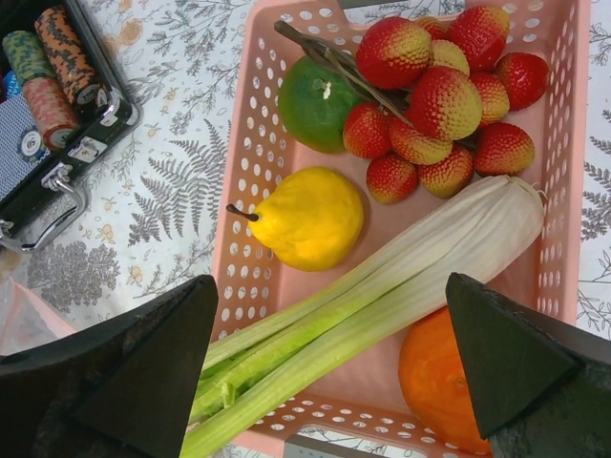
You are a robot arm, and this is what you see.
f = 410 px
I want to know how far pixel (251, 426) is from pixel (187, 216). In centimetres, please. Return JSON.
=> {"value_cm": 20.8}
Need depth of pixel (251, 426) from the camera. In centimetres, please. Return JSON.
=> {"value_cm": 25.3}
Measure how far pixel (386, 166) and pixel (436, 404) are from each other. In centimetres, please. Return JSON.
=> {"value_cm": 15.4}
the depth at pixel (436, 404) (centimetres)? Return JSON.
=> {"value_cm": 23.0}
Now determine: pixel (386, 166) or pixel (420, 315), which is farther from the camera? Return JSON.
=> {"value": "pixel (386, 166)"}
Between pixel (513, 21) and pixel (508, 345), how far is it (centimetres)? Return JSON.
=> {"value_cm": 24.5}
